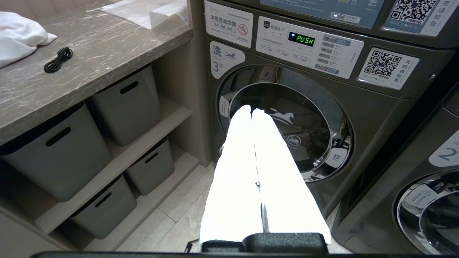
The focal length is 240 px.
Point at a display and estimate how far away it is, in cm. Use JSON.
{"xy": [297, 38], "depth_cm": 62.1}
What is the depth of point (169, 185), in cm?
131.6
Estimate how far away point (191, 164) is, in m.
1.420
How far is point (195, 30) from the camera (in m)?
0.839
